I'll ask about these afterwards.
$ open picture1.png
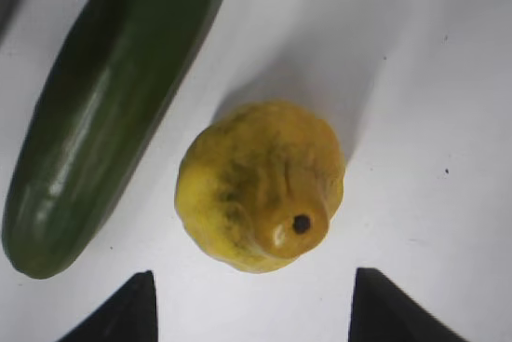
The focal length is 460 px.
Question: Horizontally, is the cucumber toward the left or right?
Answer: left

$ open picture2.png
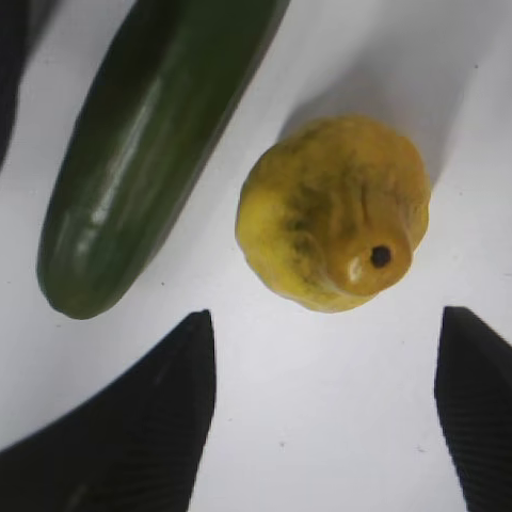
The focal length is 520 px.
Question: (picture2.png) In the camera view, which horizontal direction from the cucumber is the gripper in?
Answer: right

